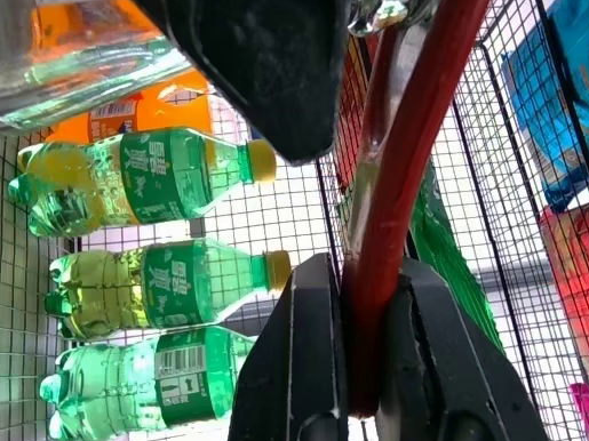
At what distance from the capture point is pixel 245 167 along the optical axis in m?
0.32

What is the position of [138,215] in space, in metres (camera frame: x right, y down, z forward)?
(-0.099, -0.003, 0.288)

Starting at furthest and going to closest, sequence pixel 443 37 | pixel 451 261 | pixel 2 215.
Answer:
pixel 2 215
pixel 451 261
pixel 443 37

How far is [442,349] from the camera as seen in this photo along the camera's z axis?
2.51 inches

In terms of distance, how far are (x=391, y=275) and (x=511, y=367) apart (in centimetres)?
2.1

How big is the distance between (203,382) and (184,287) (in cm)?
6.2

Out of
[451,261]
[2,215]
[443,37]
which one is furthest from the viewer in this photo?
[2,215]

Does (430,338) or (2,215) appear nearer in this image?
(430,338)

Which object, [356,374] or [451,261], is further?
[451,261]

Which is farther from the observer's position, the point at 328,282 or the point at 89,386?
the point at 89,386

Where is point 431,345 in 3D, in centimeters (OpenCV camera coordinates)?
(2.0, 1.8, 6.4)

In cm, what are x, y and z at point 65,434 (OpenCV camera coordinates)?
(-14.4, 13.5, 28.2)

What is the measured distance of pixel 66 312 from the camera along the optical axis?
0.30 m

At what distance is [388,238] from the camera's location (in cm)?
6.8

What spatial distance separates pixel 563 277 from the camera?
0.32 meters

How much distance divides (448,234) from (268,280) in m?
0.19

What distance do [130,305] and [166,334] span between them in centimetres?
3.1

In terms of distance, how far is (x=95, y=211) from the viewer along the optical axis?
0.28 m

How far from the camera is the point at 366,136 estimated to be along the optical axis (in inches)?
2.79

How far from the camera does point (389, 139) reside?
2.50 inches

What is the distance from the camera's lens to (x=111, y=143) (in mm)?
292

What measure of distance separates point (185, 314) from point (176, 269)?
3.1 centimetres

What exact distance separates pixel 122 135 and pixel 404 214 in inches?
10.69
